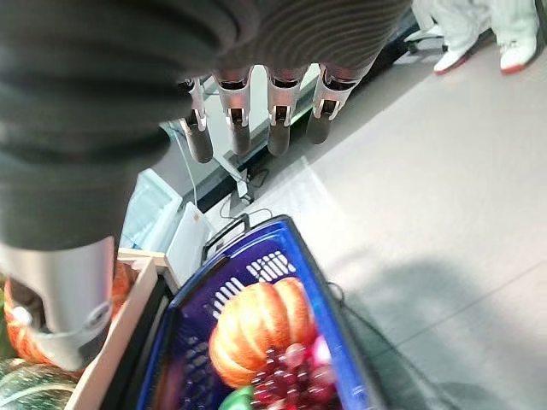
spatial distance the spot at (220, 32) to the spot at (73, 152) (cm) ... 4.0
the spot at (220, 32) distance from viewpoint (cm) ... 6.1
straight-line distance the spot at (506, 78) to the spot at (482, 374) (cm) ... 96.8
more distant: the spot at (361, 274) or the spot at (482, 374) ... spot at (361, 274)
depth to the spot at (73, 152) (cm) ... 5.1
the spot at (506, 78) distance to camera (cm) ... 89.9
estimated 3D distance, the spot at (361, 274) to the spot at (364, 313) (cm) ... 11.4
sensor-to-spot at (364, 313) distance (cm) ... 65.6
